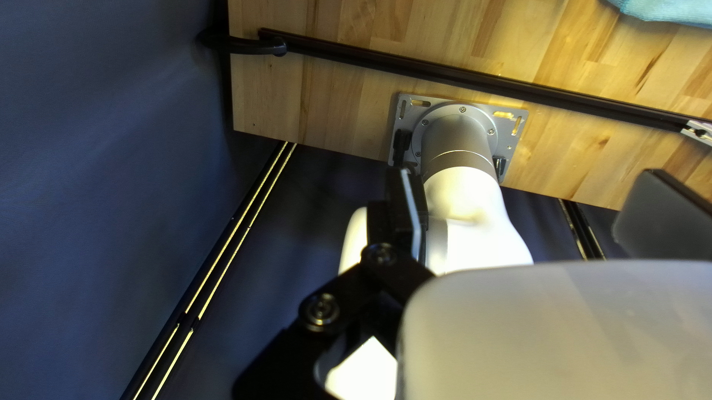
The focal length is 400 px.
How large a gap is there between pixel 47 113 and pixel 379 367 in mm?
346

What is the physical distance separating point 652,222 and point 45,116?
0.405 metres

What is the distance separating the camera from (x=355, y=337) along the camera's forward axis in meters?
0.102

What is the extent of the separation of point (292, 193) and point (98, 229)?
51.2 centimetres

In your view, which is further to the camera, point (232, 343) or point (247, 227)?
point (247, 227)

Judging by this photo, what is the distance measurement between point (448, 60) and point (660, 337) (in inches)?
20.06

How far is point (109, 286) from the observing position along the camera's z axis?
0.453 m

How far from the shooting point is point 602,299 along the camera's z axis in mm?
72

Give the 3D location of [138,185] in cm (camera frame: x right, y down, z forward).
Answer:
(-25.3, -0.9, 46.2)

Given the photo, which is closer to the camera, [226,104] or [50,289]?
[50,289]

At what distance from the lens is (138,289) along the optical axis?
1.696 ft

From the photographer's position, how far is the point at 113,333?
482 mm

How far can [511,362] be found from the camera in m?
0.062

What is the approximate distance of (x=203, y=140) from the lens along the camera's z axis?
0.596 m

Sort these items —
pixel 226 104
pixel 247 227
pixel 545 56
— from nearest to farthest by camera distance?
1. pixel 545 56
2. pixel 226 104
3. pixel 247 227

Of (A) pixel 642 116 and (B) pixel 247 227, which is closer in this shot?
(A) pixel 642 116

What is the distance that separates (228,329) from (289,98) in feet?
1.294

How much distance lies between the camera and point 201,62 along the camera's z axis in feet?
1.772

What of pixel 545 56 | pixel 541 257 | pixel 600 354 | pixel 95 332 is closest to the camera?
pixel 600 354

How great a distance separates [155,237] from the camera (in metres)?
0.526

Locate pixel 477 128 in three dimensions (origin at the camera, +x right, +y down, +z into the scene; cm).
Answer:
(15.7, -8.3, 50.2)

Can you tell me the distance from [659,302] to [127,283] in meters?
0.542

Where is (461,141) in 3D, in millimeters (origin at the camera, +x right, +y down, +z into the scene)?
(129, -63, 476)
